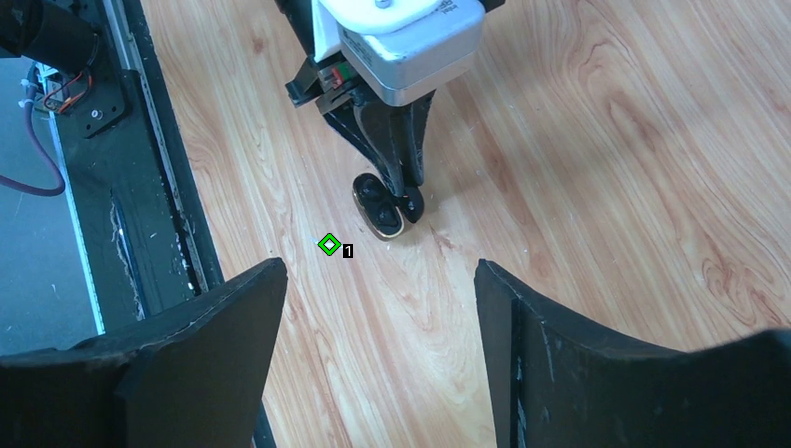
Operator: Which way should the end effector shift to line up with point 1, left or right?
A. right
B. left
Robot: B.
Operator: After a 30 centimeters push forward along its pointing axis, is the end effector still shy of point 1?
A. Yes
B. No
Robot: B.
